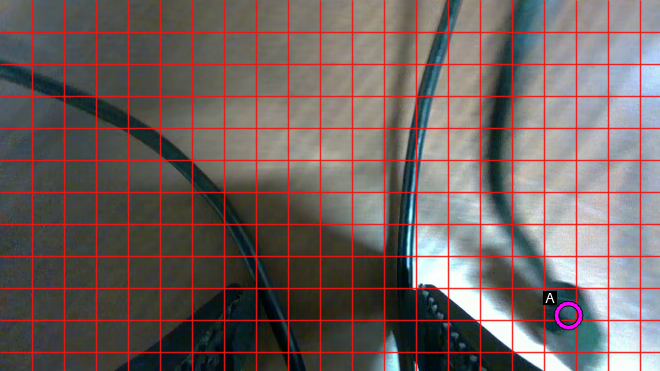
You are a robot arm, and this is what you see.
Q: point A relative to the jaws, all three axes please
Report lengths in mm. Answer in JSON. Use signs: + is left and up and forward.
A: {"left_mm": -76, "up_mm": -12, "forward_mm": 6}
